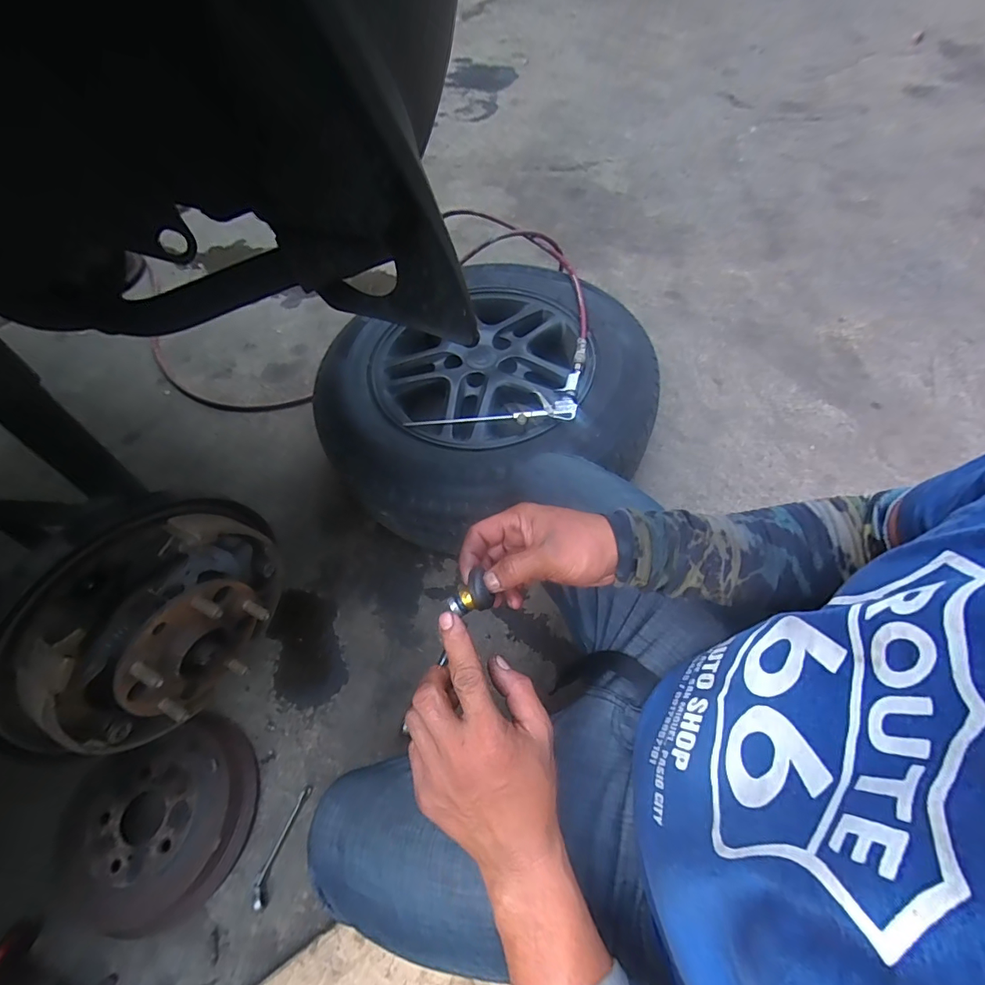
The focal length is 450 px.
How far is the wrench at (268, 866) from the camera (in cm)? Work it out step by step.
Edge pixels: (305, 786), (255, 912)
Real span parallel to the image plane ≈ 20.1 cm
Span in pixels = sqrt((305 - 255)^2 + (912 - 786)^2) = 136 px
Depth = focal length * real span / span in pixels = 450 * 20.1 / 136 = 66.5 cm
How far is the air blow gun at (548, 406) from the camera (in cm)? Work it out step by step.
Edge pixels: (405, 427), (587, 340)
Real span parallel to the image plane ≈ 38.0 cm
Span in pixels = sqrt((587 - 405)^2 + (427 - 340)^2) = 202 px
Depth = focal length * real span / span in pixels = 450 * 38.0 / 202 = 84.7 cm
